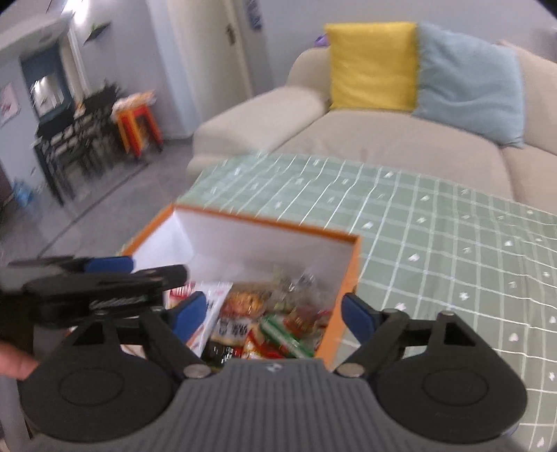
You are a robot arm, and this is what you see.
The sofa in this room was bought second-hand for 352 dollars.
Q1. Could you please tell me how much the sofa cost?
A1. The sofa cost 352 dollars.

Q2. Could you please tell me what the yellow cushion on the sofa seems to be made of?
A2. It seems to be made of soft fabric.

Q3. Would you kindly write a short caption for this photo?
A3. A robot gripper reaches towards a box of packaged items in a living room.

Q4. Of the point at [192, 68] and the orange-rimmed white box at [272, 223], which has the smaller depth?
A4. The orange-rimmed white box at [272, 223]

Q5. If I'm looking through this camera, how far away is the point at [64, 182] (metres)?
A5. 2.12 meters

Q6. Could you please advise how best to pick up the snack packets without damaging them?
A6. Grip gently by the edges

